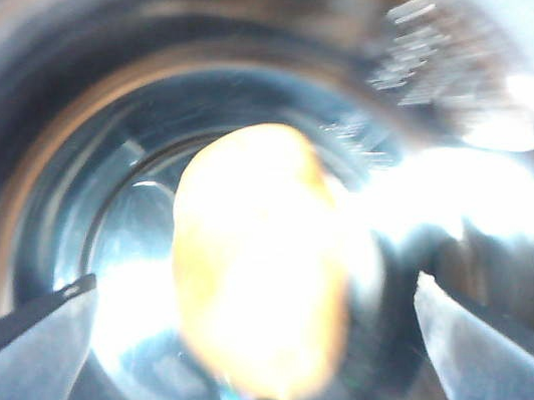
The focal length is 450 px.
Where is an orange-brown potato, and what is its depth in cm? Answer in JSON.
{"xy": [258, 260], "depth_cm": 13.6}
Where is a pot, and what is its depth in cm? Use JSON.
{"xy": [41, 159], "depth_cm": 17.9}
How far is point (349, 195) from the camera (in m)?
0.20
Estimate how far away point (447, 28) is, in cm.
13.7
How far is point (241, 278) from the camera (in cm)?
13.6
